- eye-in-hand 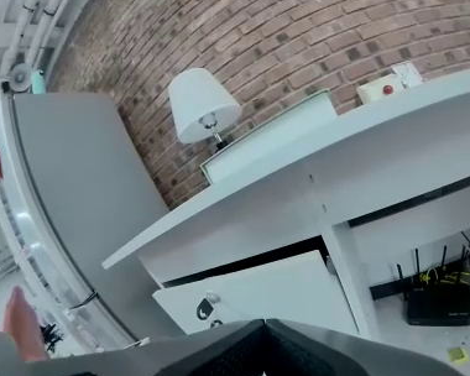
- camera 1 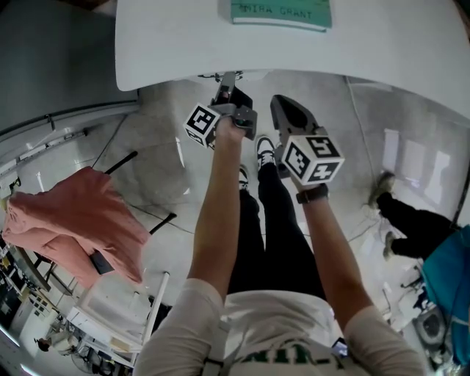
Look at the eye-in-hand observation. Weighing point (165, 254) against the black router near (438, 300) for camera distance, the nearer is point (165, 254).
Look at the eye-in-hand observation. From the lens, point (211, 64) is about 70.5 centimetres away.
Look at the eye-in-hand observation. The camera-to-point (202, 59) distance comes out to 71.5 centimetres.
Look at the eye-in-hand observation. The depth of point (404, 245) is 43.3 centimetres.
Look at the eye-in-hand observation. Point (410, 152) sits 11.3 centimetres from the camera.
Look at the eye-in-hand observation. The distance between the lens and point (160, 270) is 28.9 centimetres.
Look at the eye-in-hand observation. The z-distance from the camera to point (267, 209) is 17.7 centimetres.
